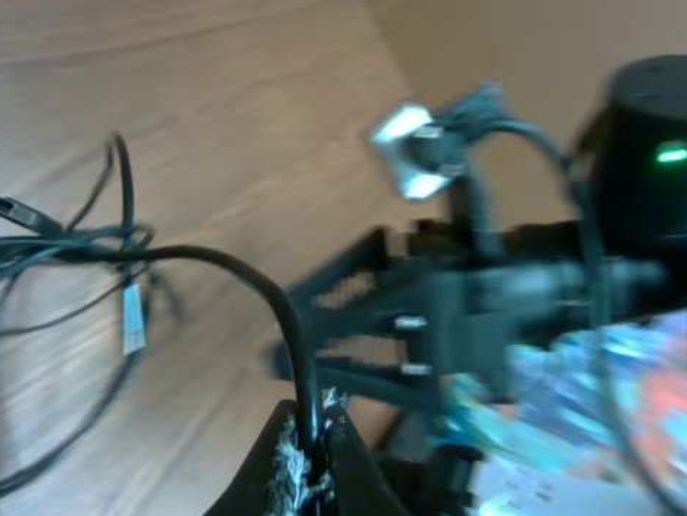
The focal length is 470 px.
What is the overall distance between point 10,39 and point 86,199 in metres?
0.17

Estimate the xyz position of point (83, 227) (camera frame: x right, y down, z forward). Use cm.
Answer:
(-25.1, -2.9, 44.0)

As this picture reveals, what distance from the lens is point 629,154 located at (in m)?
0.19

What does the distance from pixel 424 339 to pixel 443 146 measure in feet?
0.27

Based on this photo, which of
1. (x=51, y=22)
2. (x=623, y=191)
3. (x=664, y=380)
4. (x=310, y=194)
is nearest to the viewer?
(x=623, y=191)

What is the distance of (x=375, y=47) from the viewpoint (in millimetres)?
859

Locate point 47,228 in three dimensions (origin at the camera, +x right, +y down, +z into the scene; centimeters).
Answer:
(-27.2, -2.7, 41.7)

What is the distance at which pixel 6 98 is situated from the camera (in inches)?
16.47

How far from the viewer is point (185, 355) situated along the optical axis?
1.580 feet

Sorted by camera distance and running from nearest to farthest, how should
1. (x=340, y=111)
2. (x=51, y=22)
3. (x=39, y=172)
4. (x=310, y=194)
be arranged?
(x=39, y=172) → (x=51, y=22) → (x=310, y=194) → (x=340, y=111)

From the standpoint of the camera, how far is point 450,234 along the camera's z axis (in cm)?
22.9

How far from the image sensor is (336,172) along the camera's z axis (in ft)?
2.31

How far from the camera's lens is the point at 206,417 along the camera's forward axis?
0.48m

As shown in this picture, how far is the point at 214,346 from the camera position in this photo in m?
0.51

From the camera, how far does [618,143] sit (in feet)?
0.63

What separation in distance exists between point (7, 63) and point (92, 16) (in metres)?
0.11

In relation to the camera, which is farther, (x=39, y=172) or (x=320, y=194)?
(x=320, y=194)

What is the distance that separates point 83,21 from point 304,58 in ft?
1.05

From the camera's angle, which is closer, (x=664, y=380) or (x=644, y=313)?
(x=644, y=313)

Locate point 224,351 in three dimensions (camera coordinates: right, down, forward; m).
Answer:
(-0.131, 0.102, 0.513)

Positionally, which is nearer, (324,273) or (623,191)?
(623,191)

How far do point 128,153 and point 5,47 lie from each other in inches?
5.62

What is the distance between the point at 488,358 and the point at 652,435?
1.09m
